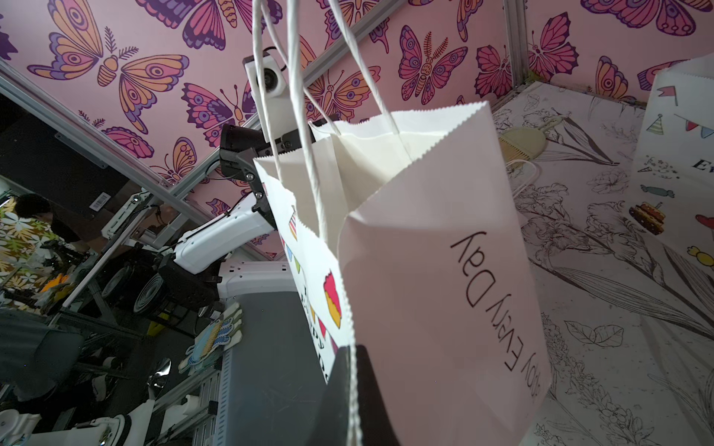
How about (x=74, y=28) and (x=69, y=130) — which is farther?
(x=69, y=130)

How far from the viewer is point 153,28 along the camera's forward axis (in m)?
0.514

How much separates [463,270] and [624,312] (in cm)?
46.6

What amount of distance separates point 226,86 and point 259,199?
39.3 cm

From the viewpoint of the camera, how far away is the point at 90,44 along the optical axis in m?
0.501

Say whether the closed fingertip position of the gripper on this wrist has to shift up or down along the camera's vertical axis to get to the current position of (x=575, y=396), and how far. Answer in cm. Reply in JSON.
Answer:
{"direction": "down", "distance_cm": 18.8}

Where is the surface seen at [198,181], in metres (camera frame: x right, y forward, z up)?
(-0.410, 0.677, 0.095)

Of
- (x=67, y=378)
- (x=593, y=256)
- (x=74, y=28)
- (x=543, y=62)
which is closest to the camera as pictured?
(x=593, y=256)

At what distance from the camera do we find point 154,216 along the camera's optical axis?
0.801m

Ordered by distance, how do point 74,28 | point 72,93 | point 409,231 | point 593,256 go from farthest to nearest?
point 72,93, point 74,28, point 593,256, point 409,231

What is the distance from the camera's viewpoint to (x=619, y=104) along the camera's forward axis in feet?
1.826

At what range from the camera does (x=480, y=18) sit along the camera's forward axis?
26.53 inches

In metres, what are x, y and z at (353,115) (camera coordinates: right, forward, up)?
(0.009, 0.721, 0.278)

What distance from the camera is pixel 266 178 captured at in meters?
0.223

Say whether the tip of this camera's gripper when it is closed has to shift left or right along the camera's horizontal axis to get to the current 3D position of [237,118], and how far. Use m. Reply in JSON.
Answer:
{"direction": "left", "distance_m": 0.293}

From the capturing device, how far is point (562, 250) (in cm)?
46.5

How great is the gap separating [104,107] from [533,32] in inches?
42.52

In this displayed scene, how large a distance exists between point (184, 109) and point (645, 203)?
91.2 centimetres

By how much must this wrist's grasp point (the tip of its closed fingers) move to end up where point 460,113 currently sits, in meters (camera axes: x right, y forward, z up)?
(0.051, 0.023, 0.097)

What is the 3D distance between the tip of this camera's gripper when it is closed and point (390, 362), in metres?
0.015

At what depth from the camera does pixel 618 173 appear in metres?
0.484

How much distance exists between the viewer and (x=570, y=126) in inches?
23.32

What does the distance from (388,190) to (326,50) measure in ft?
2.097

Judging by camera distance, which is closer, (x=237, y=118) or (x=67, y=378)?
(x=237, y=118)

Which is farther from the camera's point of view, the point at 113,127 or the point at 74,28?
the point at 113,127

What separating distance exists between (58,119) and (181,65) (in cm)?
27.5

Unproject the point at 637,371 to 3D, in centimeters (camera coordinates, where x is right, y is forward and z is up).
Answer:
(39.1, 34.2, -19.4)
